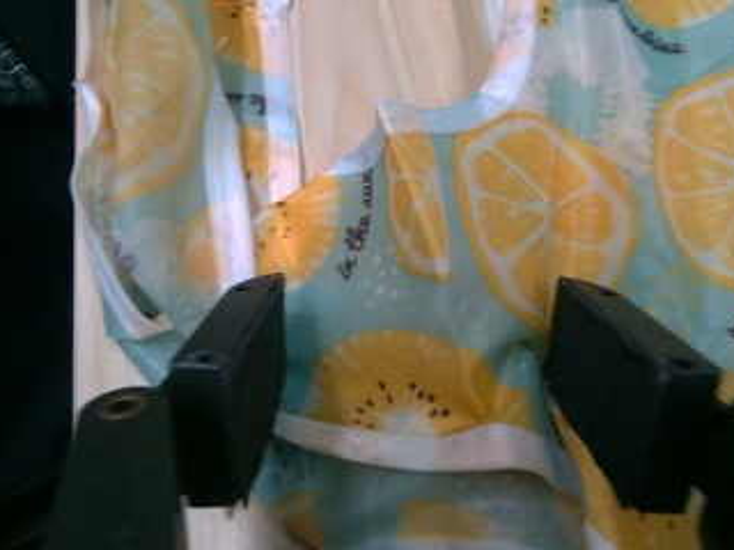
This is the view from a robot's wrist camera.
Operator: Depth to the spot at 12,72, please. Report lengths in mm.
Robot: approximately 189 mm
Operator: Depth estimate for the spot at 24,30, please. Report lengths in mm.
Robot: approximately 195 mm
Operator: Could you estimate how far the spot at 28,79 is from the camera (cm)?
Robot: approximately 19 cm
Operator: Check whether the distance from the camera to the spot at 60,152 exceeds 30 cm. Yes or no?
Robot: no
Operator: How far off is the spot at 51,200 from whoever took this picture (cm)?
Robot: approximately 18 cm
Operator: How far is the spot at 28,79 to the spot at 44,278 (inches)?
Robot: approximately 3 in
